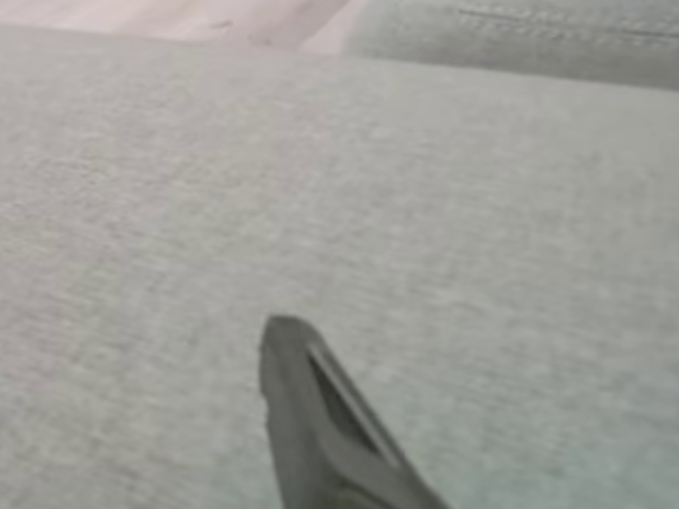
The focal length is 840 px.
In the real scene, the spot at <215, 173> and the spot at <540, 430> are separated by 0.09 metres, point to point.
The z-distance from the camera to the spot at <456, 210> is 0.18 metres.
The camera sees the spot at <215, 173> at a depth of 0.19 metres.
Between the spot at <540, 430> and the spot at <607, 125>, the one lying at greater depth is the spot at <607, 125>.
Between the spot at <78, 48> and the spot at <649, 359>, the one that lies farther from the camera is the spot at <78, 48>.
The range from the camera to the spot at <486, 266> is 0.16 metres.
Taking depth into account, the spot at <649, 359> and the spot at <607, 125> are 0.09 metres apart.
